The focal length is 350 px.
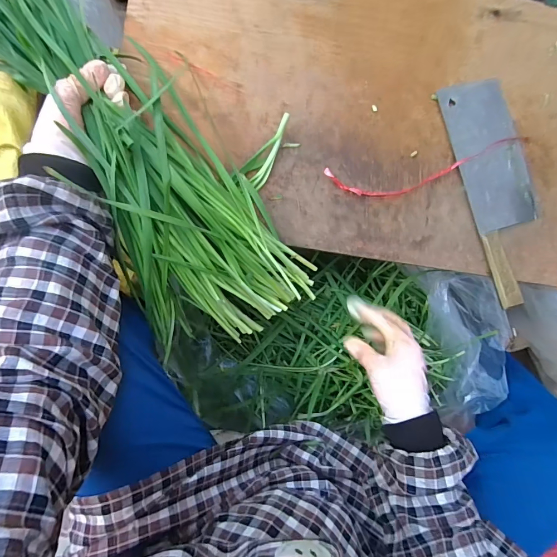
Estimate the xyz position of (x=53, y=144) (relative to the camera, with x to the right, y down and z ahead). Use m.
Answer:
(-0.208, -0.123, 0.322)

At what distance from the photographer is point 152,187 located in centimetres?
33.6

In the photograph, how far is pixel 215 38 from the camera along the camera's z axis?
0.422m

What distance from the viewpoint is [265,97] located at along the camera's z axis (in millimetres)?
425

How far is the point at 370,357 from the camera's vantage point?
41.0cm

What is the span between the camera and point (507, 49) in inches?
18.72

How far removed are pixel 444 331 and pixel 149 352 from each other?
434mm

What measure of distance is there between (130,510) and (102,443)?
69mm

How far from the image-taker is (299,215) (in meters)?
0.425

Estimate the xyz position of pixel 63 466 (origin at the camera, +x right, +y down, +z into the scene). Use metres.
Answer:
(-0.145, 0.127, 0.237)

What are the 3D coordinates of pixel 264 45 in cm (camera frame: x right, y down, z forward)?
(-1.7, -28.6, 42.9)

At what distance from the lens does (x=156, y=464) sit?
0.377 meters

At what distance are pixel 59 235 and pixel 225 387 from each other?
34.5cm

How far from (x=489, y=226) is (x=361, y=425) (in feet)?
1.138

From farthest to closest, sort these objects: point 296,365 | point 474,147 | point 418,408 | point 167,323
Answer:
point 296,365, point 474,147, point 167,323, point 418,408

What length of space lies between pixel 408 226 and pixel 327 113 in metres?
0.174

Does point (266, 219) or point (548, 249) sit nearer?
point (266, 219)

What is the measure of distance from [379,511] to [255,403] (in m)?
0.225

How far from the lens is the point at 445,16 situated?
1.512 feet

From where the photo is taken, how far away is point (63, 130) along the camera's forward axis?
321 mm

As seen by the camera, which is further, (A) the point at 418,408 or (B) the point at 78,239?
(A) the point at 418,408

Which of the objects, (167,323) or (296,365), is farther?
(296,365)

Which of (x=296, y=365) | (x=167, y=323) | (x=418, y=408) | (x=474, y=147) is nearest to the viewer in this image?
(x=418, y=408)
